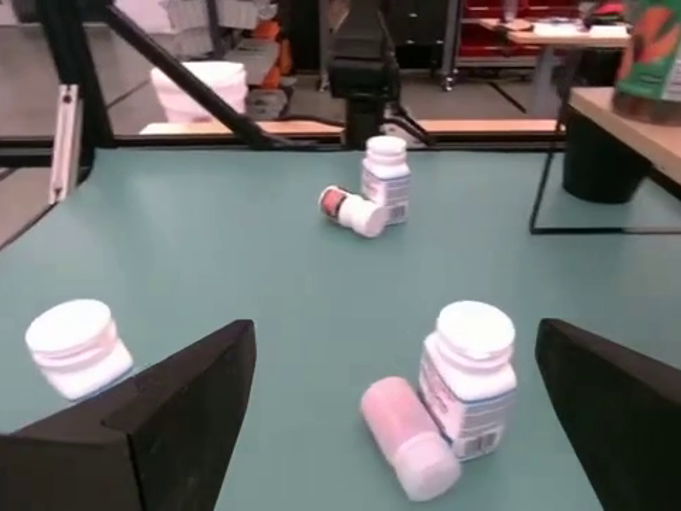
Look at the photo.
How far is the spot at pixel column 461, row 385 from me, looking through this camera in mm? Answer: ~232 mm
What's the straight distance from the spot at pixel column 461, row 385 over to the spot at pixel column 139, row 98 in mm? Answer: ~3922 mm
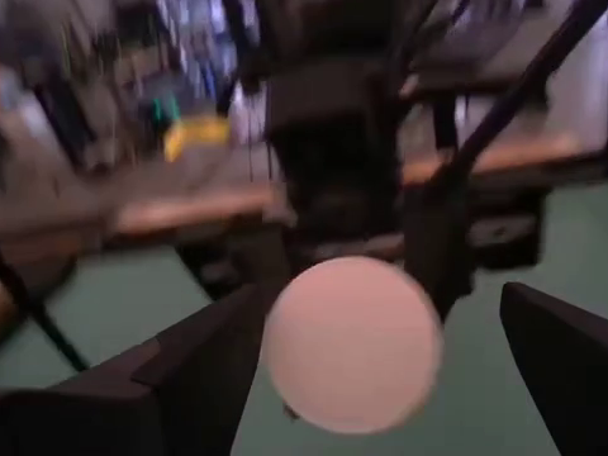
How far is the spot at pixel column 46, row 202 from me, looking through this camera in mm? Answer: ~3864 mm
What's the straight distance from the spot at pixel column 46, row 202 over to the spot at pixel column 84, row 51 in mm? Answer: ~1349 mm
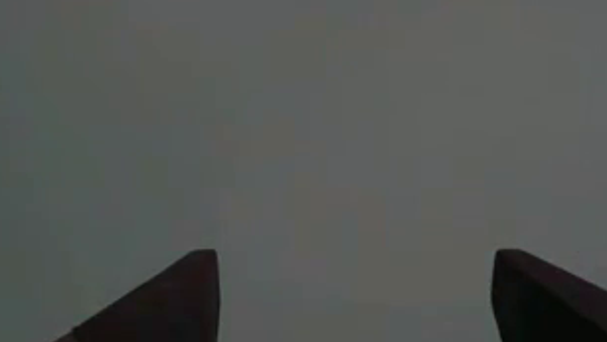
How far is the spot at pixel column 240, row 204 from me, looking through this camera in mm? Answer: ~215 mm
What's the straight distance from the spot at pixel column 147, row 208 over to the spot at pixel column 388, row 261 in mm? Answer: ~80 mm
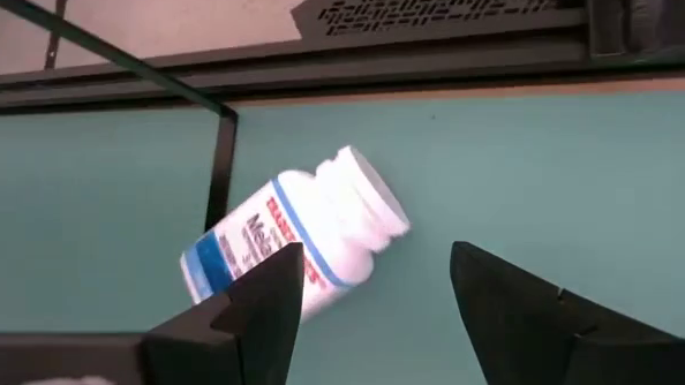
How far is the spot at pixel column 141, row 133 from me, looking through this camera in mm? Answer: ~223 mm
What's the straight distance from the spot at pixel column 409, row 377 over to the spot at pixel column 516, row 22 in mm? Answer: ~147 mm
